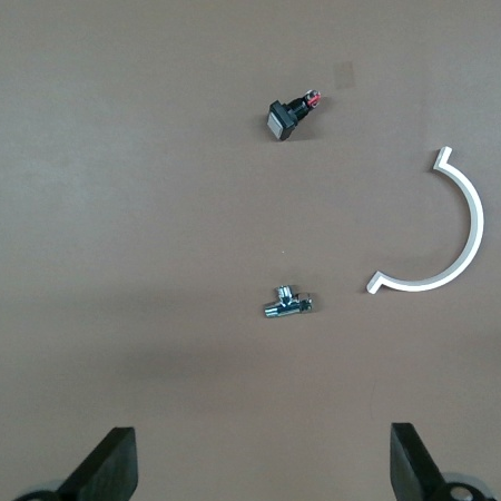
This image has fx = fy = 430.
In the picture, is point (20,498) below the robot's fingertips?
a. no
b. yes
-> b
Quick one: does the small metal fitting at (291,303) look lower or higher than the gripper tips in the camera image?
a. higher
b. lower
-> a
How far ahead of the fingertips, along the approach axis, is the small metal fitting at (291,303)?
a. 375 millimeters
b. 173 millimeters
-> a
